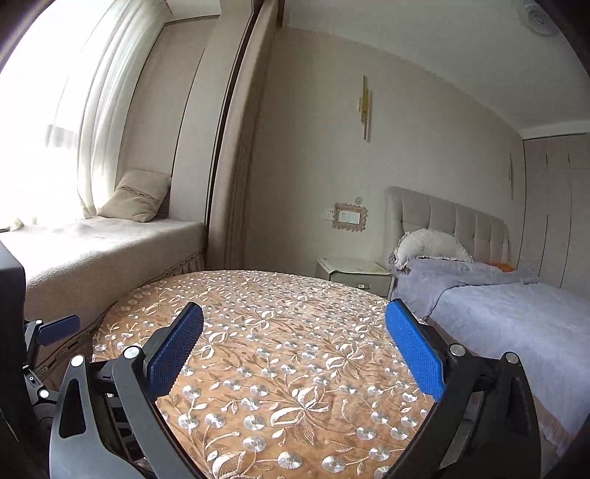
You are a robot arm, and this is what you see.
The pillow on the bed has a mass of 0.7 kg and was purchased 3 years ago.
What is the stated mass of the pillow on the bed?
0.7 kg
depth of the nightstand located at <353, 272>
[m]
In camera coordinates, the nightstand located at <353, 272> has a depth of 1.39 metres.
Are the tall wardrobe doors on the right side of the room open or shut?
The wardrobe doors are shut.
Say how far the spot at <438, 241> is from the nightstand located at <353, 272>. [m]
The distance of the spot at <438, 241> from the nightstand located at <353, 272> is about 0.76 metres.
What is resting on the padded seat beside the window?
A beige cushion is resting on the window seat.
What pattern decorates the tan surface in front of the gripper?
Flowers and leaves
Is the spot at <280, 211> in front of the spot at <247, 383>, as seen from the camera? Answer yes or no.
no
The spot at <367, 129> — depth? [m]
Looking through the camera, the spot at <367, 129> is about 1.60 metres away.
